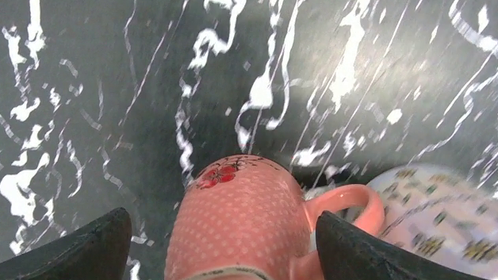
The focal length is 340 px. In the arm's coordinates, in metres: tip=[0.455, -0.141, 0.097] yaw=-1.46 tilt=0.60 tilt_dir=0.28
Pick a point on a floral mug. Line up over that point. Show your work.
Floral mug: at (242, 272)
Spot straight below the gripper: (222, 215)
Gap right in the picture ≈ 0.010 m
Gap up in the picture ≈ -0.010 m
Picture right, in the arm's axes = (cos(yaw), sin(yaw)) = (cos(-1.46), sin(-1.46)) = (0.111, -0.994)
Picture up, in the arm's axes = (-sin(yaw), cos(yaw)) = (0.994, 0.111)
Move = gap right · picture right + gap up · picture up = 0.010 · (0.111, -0.994) + (-0.010) · (0.994, 0.111) = (-0.009, -0.011) m
Target = tip + move = (0.455, -0.141) + (-0.009, -0.011) = (0.446, -0.152) m
Length of the move = √((-0.009)² + (-0.011)²) = 0.014 m
Lined up before moving (within 0.02 m)? 0.014 < 0.02, so yes
